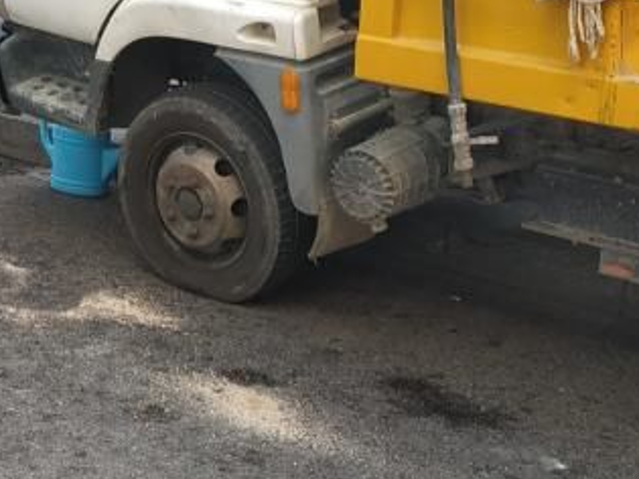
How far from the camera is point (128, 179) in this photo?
541 cm

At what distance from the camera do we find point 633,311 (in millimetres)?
5456

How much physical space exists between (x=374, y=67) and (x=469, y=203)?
144 centimetres

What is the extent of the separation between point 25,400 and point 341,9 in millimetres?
1549

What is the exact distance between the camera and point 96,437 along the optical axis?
419cm

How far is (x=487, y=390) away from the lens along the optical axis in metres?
4.75

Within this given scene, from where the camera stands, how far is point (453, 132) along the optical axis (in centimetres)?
445

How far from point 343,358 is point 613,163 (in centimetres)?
103

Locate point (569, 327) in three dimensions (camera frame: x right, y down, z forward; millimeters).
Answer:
(805, 290, 5339)

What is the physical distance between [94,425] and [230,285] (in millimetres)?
1075

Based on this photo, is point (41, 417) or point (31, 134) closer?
point (41, 417)

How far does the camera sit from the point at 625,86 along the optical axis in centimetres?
407

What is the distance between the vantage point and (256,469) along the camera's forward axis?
161 inches

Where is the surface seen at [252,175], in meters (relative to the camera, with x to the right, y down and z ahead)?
(-0.21, -0.20, 5.01)

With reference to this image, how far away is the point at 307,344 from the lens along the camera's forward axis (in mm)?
5027

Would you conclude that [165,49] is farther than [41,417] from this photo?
Yes

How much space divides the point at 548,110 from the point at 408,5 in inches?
20.6

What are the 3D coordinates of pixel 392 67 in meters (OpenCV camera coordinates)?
(0.20, -0.49, 4.55)

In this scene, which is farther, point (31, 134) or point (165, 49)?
point (31, 134)

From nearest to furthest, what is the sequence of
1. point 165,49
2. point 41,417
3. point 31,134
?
point 41,417
point 165,49
point 31,134

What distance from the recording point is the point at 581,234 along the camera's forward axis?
4.53 metres

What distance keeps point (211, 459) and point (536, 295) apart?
190 cm

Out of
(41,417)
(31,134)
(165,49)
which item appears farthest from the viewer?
(31,134)
